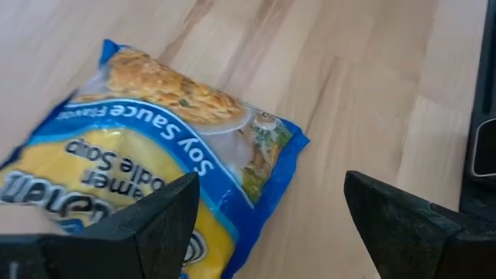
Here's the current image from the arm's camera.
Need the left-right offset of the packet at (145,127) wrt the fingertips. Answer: Left by 58mm
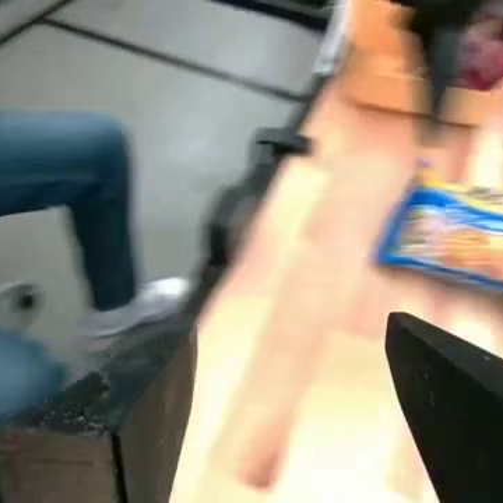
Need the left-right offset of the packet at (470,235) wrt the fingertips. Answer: Right by 174mm
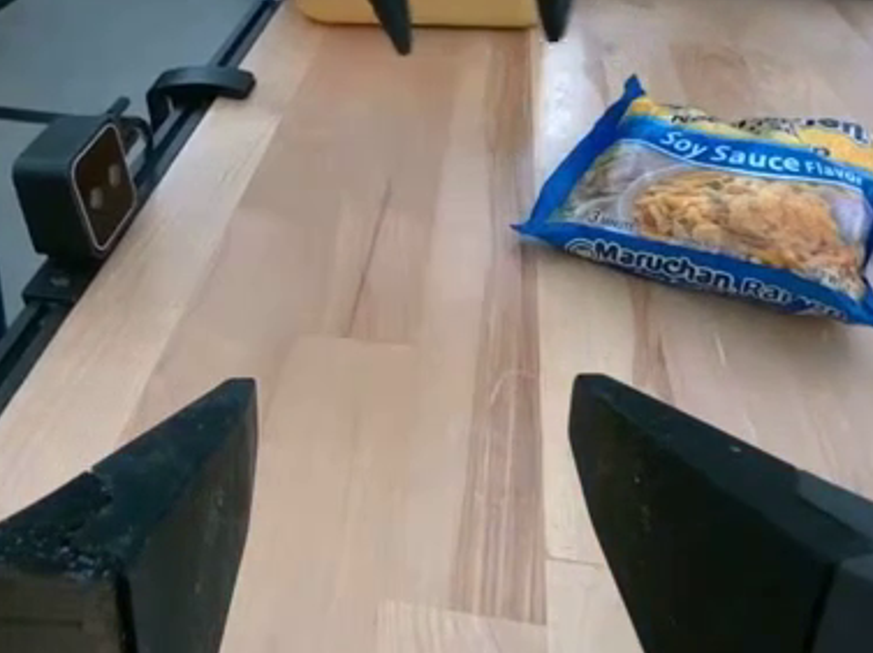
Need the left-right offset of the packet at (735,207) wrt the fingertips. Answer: Right by 143mm
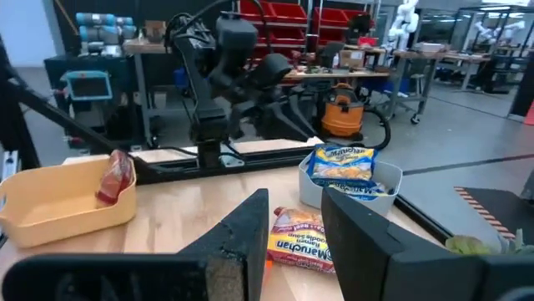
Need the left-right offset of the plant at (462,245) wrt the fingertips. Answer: Right by 262mm
